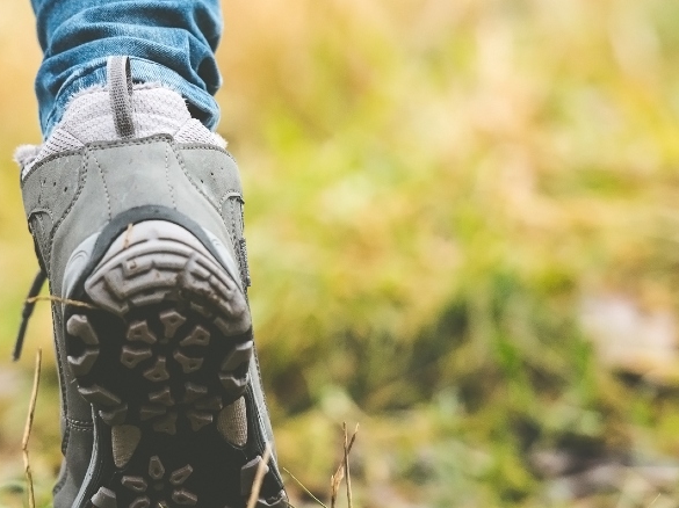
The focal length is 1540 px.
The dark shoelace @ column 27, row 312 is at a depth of 0.682 metres.
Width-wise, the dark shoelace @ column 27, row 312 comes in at 0.005 metres.
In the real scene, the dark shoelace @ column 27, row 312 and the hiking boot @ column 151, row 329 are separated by 0.113 metres, point to point.
